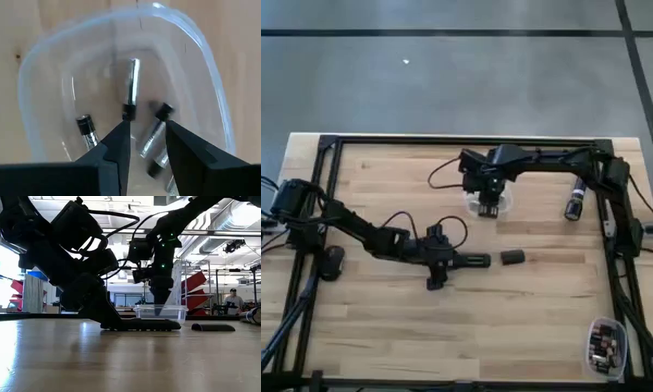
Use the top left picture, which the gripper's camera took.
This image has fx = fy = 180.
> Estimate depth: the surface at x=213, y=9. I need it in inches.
4.7 inches
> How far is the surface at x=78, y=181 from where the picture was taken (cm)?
3.6 centimeters
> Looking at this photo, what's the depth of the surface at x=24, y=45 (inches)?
4.8 inches
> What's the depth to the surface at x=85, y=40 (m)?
0.122 meters
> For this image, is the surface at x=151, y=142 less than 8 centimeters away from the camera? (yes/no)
No
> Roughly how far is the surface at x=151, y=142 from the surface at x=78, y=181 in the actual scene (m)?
0.107 meters
